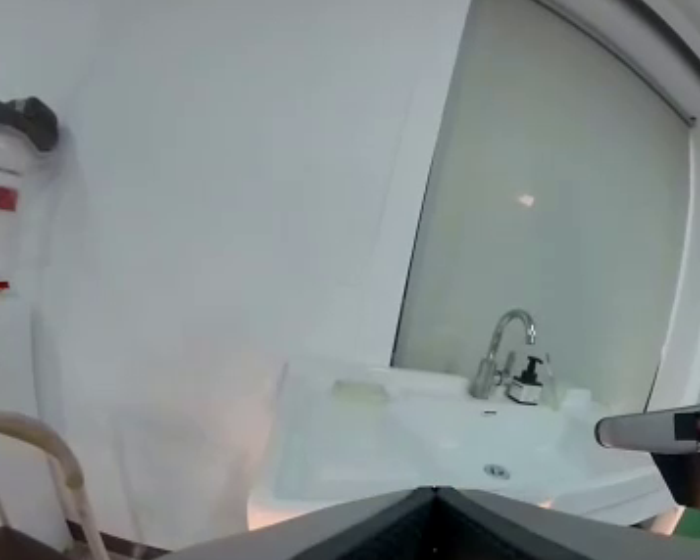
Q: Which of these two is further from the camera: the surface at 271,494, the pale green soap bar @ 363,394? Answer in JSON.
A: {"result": "pale green soap bar @ 363,394"}
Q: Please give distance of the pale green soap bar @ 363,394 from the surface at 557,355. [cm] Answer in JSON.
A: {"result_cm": 83.0}
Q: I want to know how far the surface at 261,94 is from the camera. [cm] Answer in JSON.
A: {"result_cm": 74.7}
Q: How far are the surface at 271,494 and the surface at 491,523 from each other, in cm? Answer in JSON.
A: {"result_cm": 27.8}
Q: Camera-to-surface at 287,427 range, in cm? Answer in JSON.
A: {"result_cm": 43.0}
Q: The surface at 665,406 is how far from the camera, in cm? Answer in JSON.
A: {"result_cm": 88.7}
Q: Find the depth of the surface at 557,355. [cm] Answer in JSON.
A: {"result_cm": 93.7}
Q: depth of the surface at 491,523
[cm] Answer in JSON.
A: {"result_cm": 6.0}
